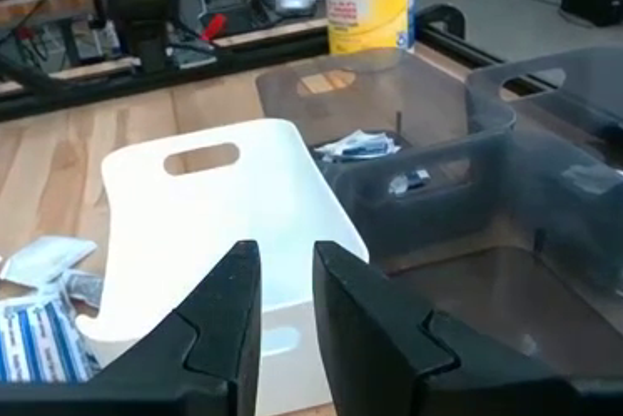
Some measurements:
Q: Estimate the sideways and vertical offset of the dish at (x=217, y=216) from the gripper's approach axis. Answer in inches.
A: left: 1.3 inches, then down: 4.7 inches
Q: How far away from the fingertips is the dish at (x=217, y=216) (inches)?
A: 12.3 inches
